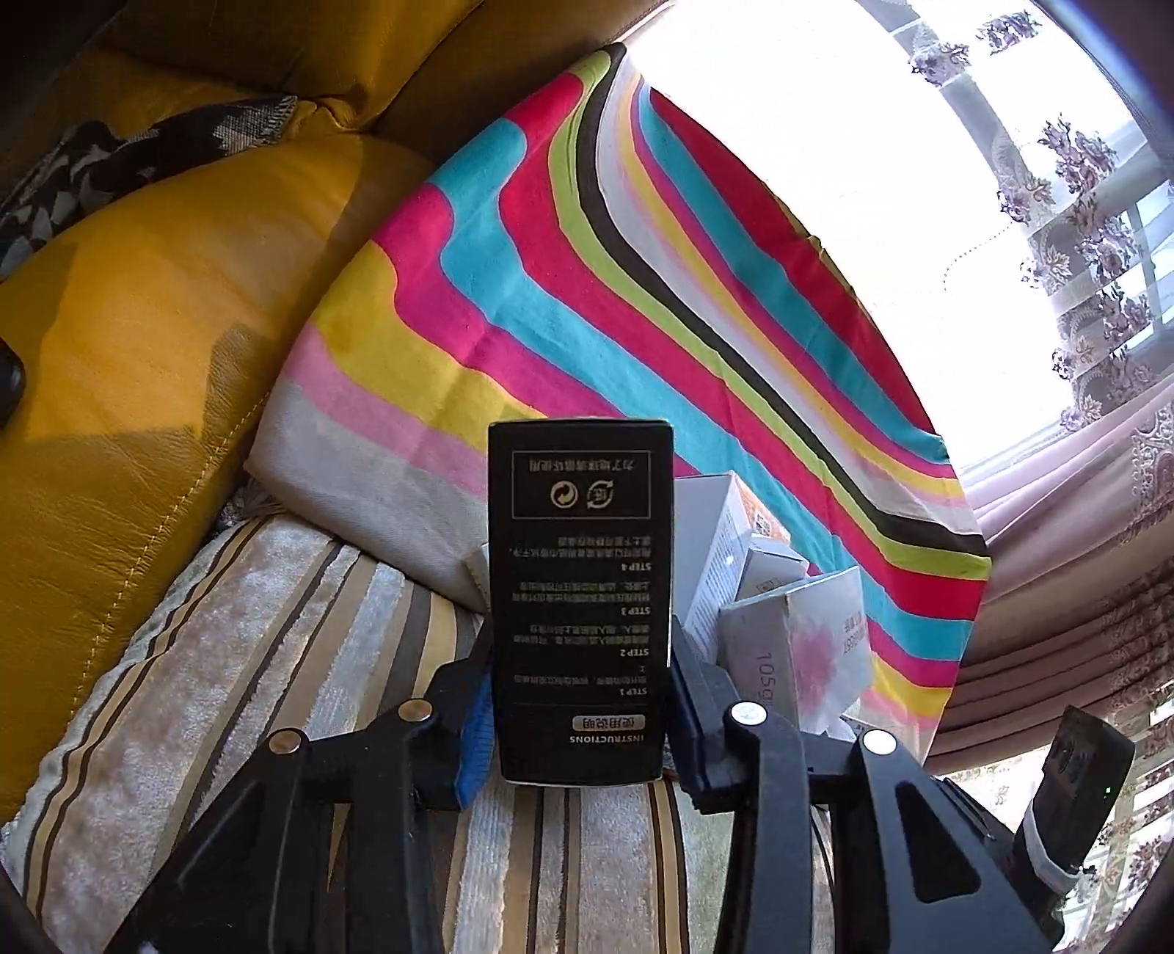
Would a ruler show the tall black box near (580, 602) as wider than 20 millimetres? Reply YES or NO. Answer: YES
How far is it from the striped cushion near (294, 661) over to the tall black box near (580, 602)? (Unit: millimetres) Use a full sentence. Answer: The 3D distance between the striped cushion near (294, 661) and the tall black box near (580, 602) comes to 78 millimetres.
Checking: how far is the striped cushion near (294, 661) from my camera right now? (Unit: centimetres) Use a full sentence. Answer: From where the picture was taken, the striped cushion near (294, 661) is about 9.7 centimetres away.
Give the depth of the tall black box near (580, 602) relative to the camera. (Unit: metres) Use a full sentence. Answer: The tall black box near (580, 602) lies at roughly 0.091 metres from the camera.
